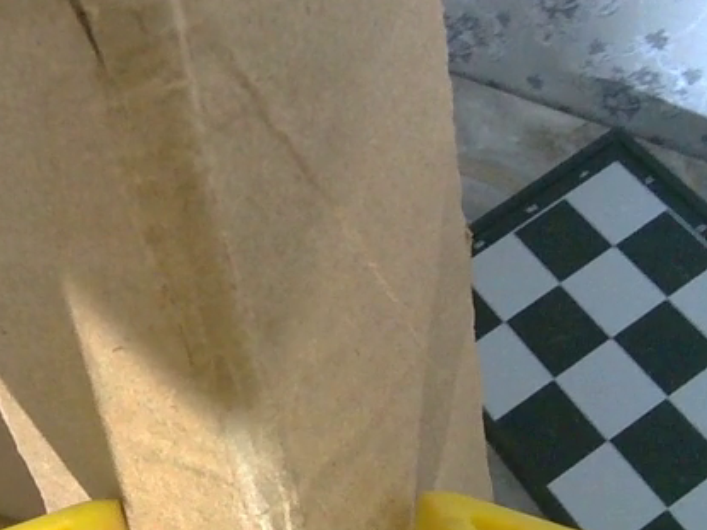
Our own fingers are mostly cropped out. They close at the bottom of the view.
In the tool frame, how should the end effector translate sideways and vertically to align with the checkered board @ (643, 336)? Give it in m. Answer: Right 0.204 meters and down 0.109 meters.
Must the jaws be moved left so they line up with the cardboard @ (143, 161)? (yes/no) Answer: Yes.
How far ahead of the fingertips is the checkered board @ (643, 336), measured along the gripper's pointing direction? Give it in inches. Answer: Approximately 9.4 inches.
